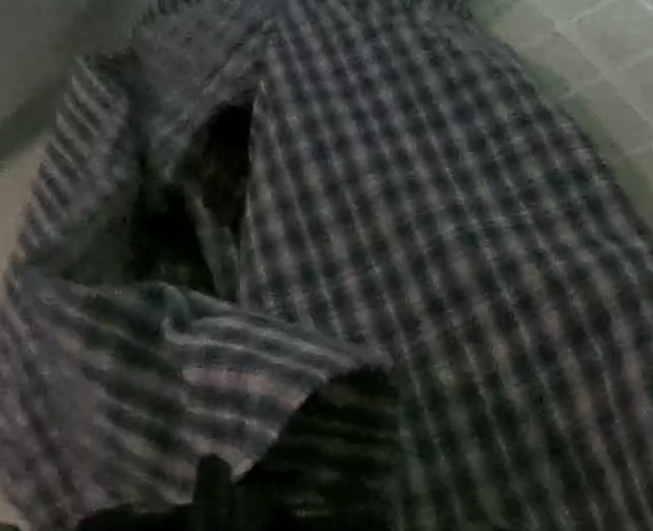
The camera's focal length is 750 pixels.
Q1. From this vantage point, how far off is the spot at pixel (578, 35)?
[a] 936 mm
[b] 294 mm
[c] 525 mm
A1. b

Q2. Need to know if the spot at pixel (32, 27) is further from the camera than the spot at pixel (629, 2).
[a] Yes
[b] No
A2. a

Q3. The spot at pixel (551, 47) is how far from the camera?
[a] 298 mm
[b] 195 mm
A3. a

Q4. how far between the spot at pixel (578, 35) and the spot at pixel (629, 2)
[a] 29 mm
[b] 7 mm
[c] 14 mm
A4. a

